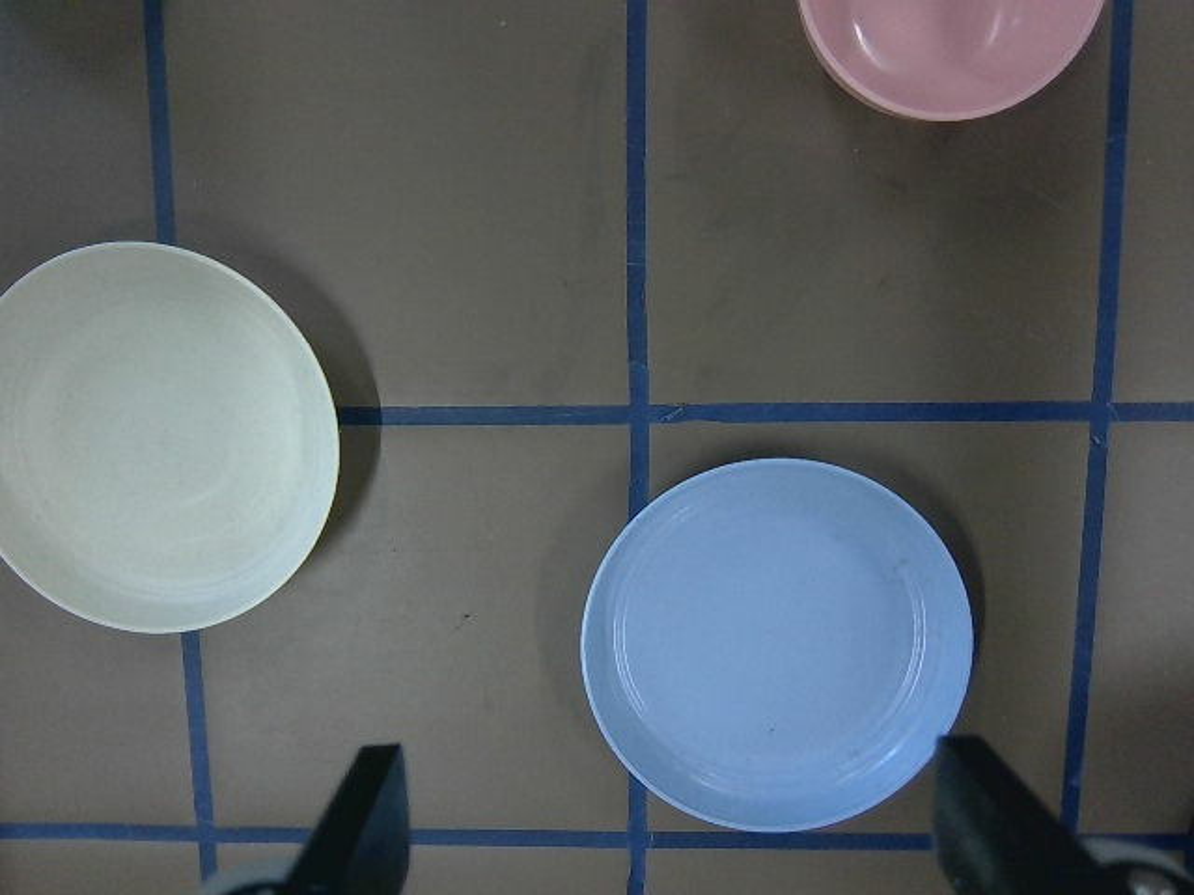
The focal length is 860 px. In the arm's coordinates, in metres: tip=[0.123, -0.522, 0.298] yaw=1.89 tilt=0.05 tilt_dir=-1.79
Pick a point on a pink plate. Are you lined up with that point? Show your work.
Pink plate: at (935, 60)
Going straight down, the gripper lands at: (649, 521)
Gap right in the picture ~ 0.142 m
Gap up in the picture ~ 0.226 m
Picture right, in the arm's axes = (cos(yaw), sin(yaw)) = (cos(1.89), sin(1.89)) = (-0.314, 0.949)
Picture up, in the arm's axes = (-sin(yaw), cos(yaw)) = (-0.949, -0.314)
Move = gap right * picture right + gap up * picture up = 0.142 * (-0.314, 0.949) + 0.226 * (-0.949, -0.314) = (-0.259, 0.064) m
New position = tip + move = (0.123, -0.522) + (-0.259, 0.064) = (-0.136, -0.458) m
Distance to move = sqrt((-0.259)**2 + 0.064**2) = 0.267 m
Lined up (within 0.02 m)? 0.267 >= 0.02, so no
